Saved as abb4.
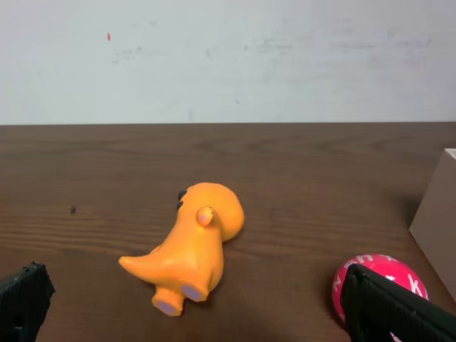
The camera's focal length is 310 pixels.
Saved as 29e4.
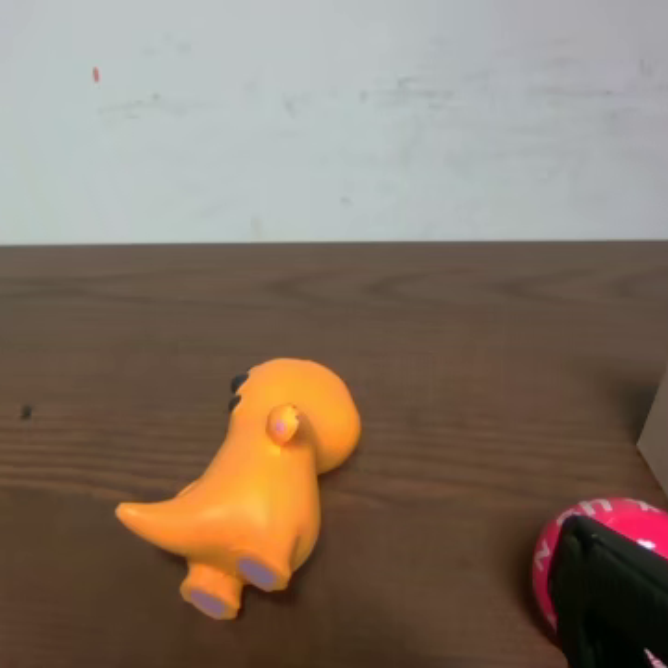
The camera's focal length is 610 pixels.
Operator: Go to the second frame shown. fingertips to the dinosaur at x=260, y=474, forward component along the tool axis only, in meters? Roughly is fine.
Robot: ~0.13 meters.
